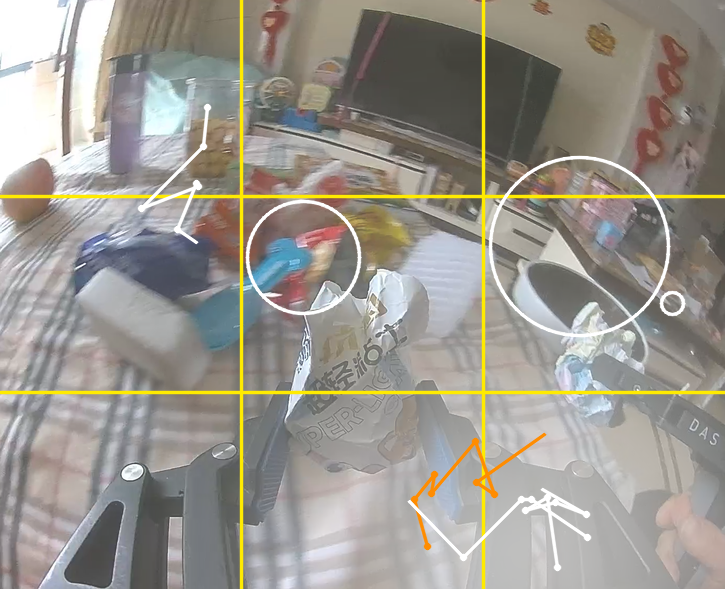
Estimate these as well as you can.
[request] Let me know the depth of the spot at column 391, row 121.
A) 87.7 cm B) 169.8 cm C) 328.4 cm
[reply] B
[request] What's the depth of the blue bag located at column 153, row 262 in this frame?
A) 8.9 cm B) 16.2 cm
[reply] B
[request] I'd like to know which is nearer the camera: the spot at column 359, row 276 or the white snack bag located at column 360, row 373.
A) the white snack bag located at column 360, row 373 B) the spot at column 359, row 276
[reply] A
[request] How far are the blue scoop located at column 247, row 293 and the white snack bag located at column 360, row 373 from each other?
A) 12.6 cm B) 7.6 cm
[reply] A
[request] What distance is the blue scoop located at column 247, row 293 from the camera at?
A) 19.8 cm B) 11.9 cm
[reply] A
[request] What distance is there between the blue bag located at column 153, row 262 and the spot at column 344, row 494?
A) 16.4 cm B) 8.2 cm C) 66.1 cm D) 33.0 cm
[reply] A
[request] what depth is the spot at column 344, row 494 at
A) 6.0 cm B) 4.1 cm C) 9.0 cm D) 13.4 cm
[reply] D
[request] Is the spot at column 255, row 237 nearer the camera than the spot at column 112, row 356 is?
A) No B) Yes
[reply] A
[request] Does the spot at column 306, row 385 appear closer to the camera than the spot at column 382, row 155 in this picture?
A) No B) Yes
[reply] B
